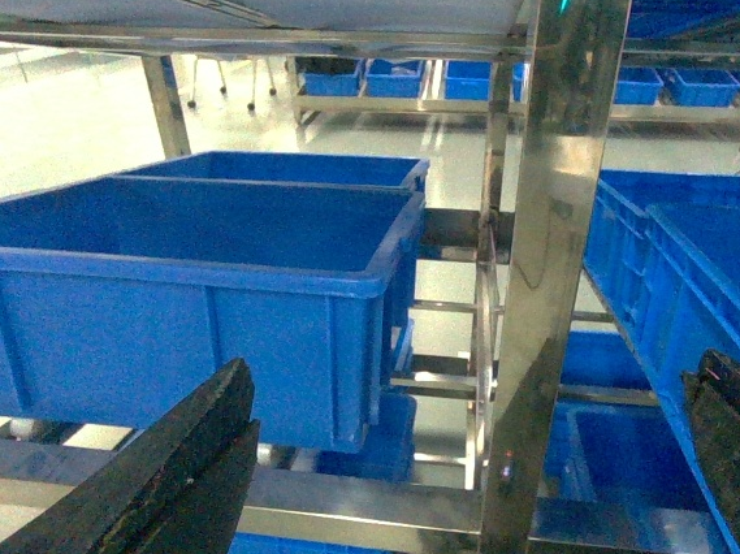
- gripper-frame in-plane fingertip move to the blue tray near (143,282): Left by 23.4 cm and down by 15.8 cm.
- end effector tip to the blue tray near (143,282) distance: 39.7 cm.
